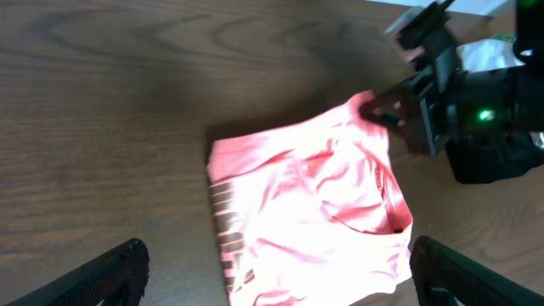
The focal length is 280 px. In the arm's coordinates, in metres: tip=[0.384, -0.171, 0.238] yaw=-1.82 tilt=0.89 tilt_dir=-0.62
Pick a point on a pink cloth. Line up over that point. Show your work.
Pink cloth: pixel (312, 216)
Spot straight below the gripper: (183, 252)
Gap right in the image ≈ 0.139 m
Gap up in the image ≈ 0.043 m
Image right, in the arm's axes = (cos(yaw), sin(yaw)) = (cos(-1.82), sin(-1.82)) = (-0.247, -0.969)
Image up, in the arm's axes = (-sin(yaw), cos(yaw)) = (0.969, -0.247)
Move = gap right * image right + gap up * image up = 0.139 * (-0.247, -0.969) + 0.043 * (0.969, -0.247) = (0.007, -0.145) m
Target = tip + move = (0.384, -0.171) + (0.007, -0.145) = (0.391, -0.316) m
Length of the move = sqrt(0.007^2 + (-0.145)^2) = 0.145 m
Lined up before the move (within 0.02 m)? 0.145 >= 0.02, so no
